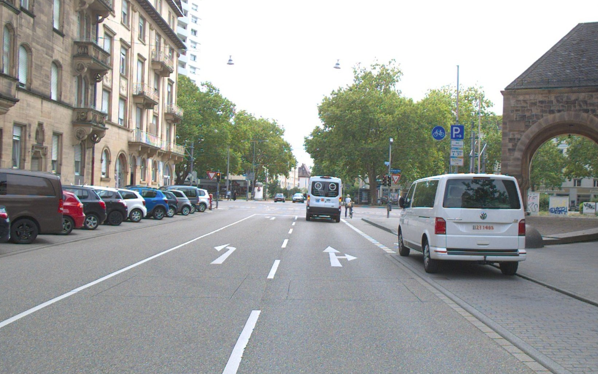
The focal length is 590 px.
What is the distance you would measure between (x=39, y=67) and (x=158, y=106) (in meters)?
20.1

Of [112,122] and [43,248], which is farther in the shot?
[112,122]

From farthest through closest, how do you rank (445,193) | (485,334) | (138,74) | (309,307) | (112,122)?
(138,74)
(112,122)
(445,193)
(309,307)
(485,334)

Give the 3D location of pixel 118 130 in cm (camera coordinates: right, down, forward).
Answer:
(-1292, -386, 4251)

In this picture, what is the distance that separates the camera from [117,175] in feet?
143

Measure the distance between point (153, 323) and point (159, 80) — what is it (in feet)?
163

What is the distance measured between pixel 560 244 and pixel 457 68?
13.3 m

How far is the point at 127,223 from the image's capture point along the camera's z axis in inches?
1071

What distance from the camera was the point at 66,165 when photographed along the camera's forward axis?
3364 centimetres

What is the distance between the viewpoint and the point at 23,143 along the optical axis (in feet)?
95.1

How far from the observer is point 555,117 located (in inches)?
1153

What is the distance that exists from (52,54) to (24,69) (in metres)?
2.83

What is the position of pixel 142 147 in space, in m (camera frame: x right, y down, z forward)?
(-12.38, -2.97, 47.06)

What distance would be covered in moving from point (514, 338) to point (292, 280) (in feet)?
16.0

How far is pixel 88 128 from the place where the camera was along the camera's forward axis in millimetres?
34607

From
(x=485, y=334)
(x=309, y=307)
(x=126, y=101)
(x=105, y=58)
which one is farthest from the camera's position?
(x=126, y=101)

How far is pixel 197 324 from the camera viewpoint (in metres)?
6.92

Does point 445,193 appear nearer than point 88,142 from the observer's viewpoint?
Yes

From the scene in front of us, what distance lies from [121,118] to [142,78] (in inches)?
239

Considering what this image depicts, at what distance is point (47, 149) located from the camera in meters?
31.2

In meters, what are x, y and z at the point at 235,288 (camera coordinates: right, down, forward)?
(-1.03, 1.58, 9.62)

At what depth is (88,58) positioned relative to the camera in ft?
113
